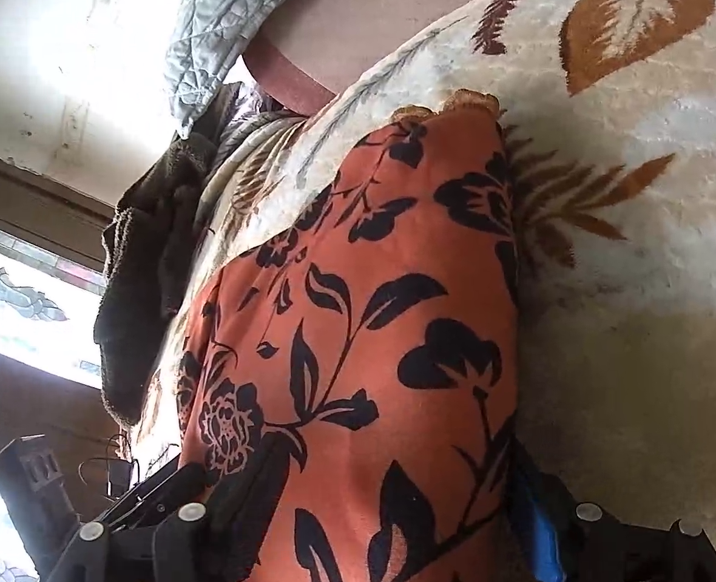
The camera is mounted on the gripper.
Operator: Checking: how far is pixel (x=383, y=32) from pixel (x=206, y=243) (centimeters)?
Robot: 40.8 centimeters
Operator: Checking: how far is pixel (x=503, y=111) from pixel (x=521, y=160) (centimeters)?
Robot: 4.8 centimeters
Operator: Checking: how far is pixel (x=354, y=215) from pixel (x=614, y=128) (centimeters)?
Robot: 12.5 centimeters
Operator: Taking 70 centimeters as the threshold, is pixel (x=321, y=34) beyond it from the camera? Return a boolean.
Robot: False
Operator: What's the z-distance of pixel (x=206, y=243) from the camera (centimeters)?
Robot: 56.9 centimeters
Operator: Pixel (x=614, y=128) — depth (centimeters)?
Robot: 12.5 centimeters
